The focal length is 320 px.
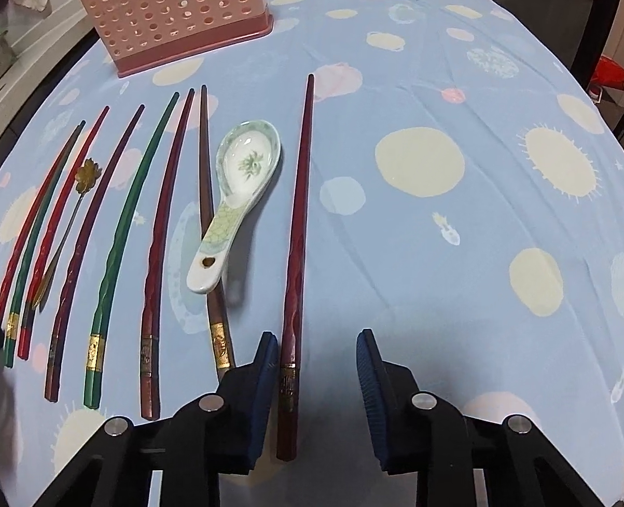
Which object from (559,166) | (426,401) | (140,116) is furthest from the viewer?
(140,116)

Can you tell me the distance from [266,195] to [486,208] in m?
0.117

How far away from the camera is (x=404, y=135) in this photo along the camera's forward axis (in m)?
0.178

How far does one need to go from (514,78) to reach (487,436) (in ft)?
0.890

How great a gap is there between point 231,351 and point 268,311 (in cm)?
2.4

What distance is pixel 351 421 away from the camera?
11.3 cm

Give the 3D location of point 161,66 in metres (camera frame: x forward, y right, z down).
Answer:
(0.267, -0.157, -0.196)

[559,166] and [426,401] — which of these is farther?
[559,166]

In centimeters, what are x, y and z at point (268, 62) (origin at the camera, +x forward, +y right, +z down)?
(23.4, -3.7, -16.0)

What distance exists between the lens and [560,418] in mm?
97

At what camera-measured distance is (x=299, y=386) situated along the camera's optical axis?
12.2 centimetres

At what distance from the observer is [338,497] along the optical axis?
98mm

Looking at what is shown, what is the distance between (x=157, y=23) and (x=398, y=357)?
348 millimetres

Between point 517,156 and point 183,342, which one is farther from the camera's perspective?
point 517,156

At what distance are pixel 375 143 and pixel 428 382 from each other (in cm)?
13.1

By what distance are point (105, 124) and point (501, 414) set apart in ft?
1.150

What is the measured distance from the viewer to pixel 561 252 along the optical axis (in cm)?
13.3

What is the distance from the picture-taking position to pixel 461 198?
0.504 feet

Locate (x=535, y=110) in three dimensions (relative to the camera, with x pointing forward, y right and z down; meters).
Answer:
(0.184, 0.169, -0.111)

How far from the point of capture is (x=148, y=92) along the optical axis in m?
0.243

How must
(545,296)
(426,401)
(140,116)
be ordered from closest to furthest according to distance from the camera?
(426,401) → (545,296) → (140,116)

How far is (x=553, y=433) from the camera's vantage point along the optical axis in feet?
0.309

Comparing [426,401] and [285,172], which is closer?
[426,401]
